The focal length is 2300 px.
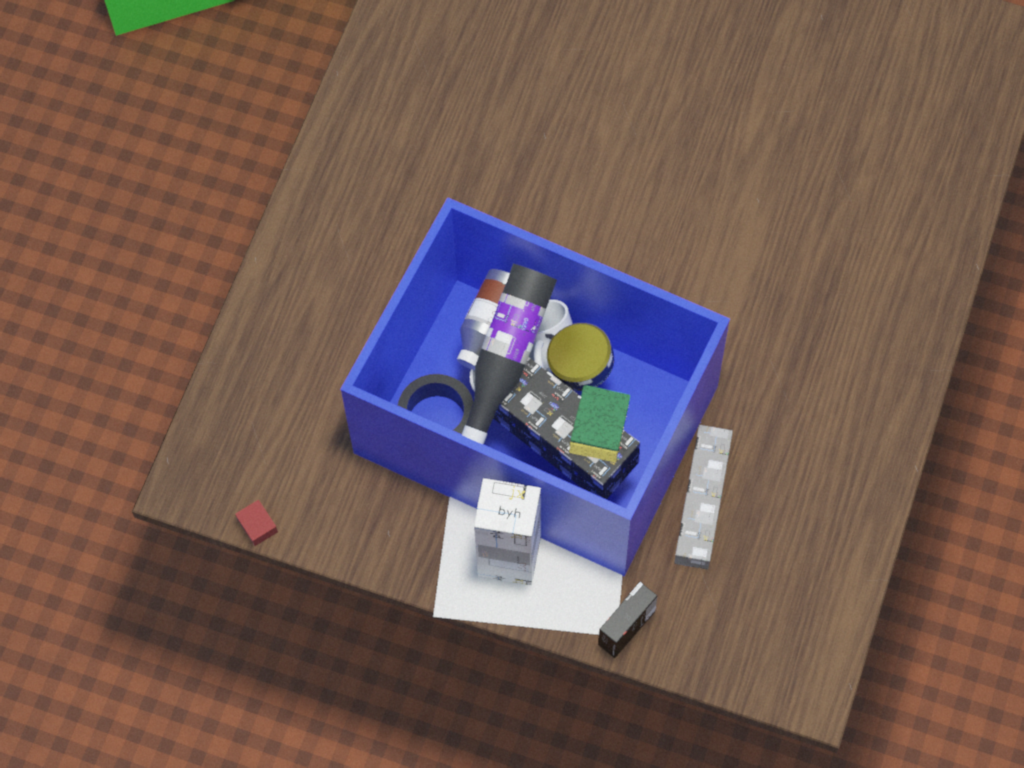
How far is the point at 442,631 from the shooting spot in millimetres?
3606

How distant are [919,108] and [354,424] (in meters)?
0.954

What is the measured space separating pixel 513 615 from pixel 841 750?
781 millimetres

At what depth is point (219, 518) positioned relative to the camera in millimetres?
3047

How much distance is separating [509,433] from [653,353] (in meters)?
0.221

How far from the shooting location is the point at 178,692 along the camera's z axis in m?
3.572

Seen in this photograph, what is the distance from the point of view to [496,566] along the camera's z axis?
2956mm

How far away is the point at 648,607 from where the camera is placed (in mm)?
2925

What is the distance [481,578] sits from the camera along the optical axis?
300.8cm

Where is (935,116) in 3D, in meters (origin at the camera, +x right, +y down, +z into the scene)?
(0.604, -0.381, 3.273)

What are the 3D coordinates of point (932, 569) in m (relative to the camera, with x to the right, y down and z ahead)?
(0.666, 0.294, 3.636)

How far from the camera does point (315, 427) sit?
10.158 ft

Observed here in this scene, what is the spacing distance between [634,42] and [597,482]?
756 mm

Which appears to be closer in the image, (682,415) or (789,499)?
(682,415)

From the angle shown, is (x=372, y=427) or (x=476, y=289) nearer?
(x=372, y=427)

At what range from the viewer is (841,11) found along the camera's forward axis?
334.3cm
